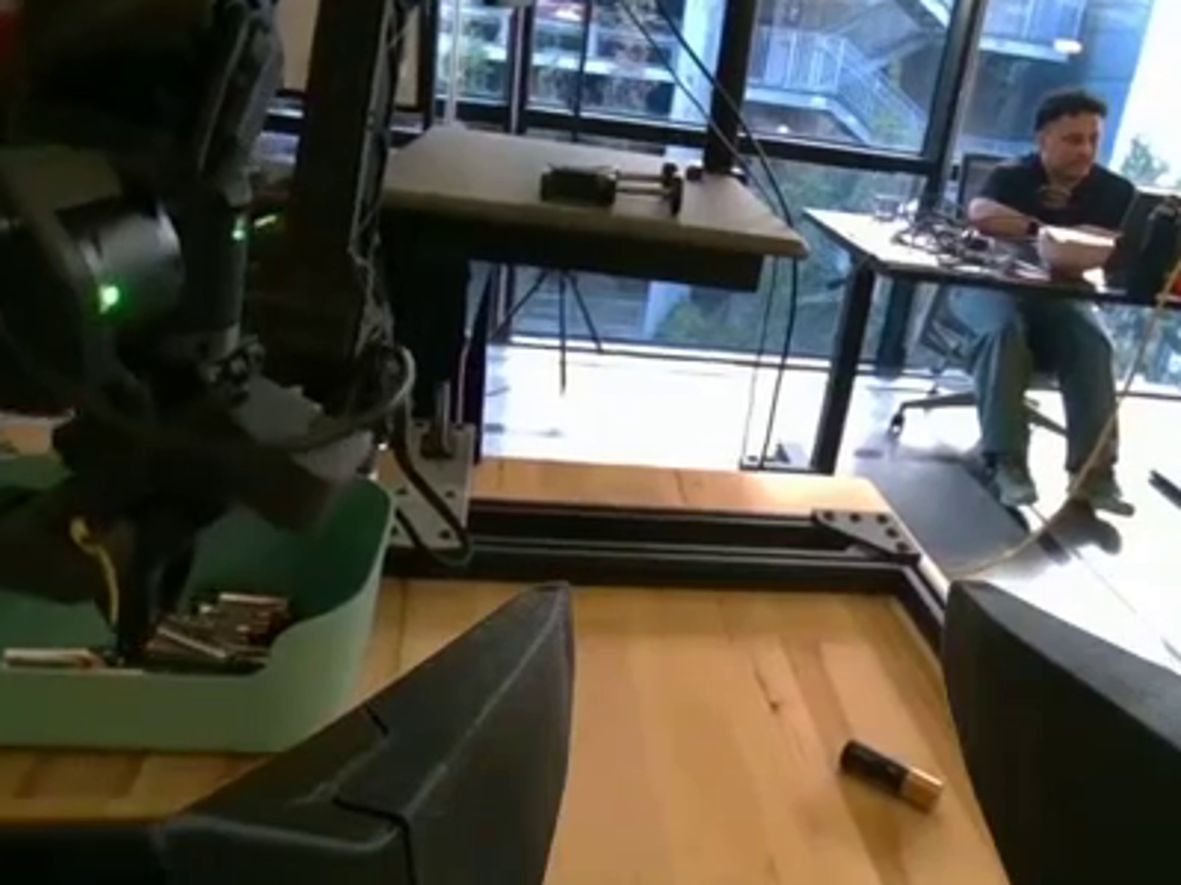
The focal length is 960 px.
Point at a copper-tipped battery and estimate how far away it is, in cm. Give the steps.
Pixel: (871, 765)
Edge pixels: (841, 751), (937, 797)
Apparent span = sqrt((937 - 841)^2 + (797 - 751)^2) = 106 px
Physical span: about 4.8 cm
Depth = focal length * physical span / apparent span = 960 * 4.8 / 106 = 43.5 cm
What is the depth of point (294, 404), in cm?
39.1
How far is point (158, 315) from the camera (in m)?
0.318
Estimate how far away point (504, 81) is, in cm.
315.2
